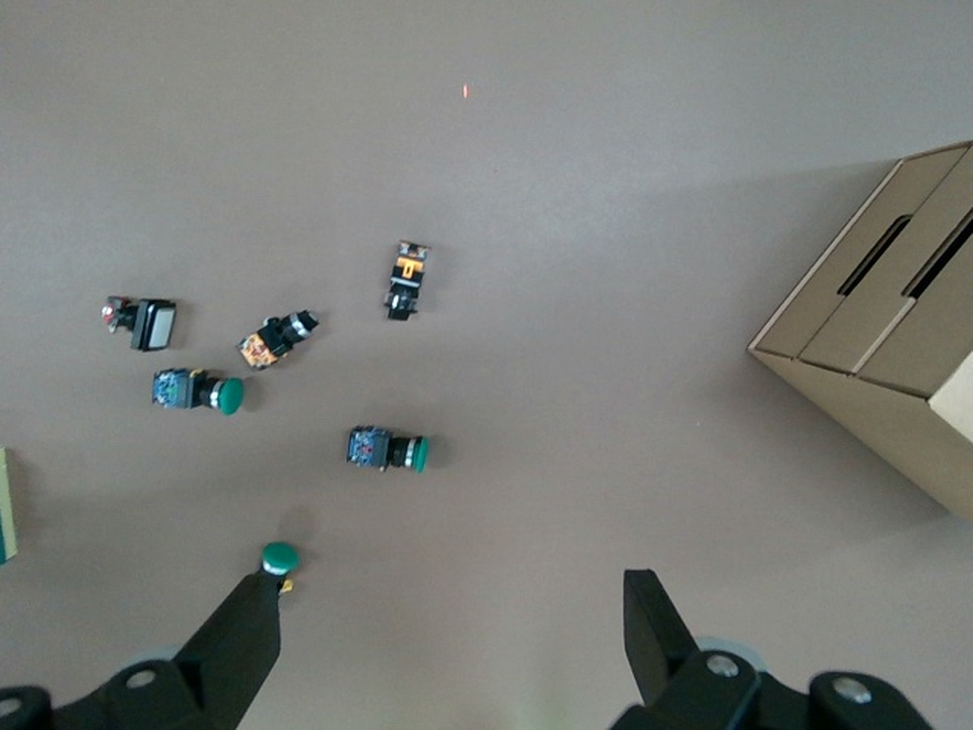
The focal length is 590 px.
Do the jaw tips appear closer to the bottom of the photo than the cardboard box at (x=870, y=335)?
Yes.
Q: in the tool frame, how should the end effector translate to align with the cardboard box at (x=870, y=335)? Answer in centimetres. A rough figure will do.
Right 31 centimeters, up 5 centimeters.
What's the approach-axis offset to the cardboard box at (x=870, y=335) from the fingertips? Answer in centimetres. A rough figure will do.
29 centimeters.
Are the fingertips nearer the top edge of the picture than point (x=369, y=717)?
Yes.
